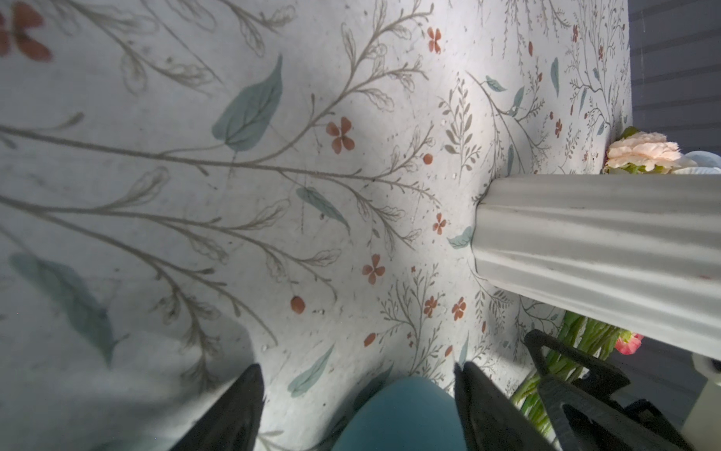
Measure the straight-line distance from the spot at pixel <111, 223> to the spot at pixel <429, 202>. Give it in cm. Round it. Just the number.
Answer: 14
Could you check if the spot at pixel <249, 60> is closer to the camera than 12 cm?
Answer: Yes
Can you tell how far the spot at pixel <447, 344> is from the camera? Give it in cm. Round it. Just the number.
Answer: 19
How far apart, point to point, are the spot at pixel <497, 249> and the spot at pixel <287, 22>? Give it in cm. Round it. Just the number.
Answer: 17
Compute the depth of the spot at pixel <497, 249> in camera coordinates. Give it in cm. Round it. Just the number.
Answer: 18
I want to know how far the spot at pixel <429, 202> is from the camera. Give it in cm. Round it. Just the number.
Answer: 15
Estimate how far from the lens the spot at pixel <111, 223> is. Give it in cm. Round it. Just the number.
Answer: 7
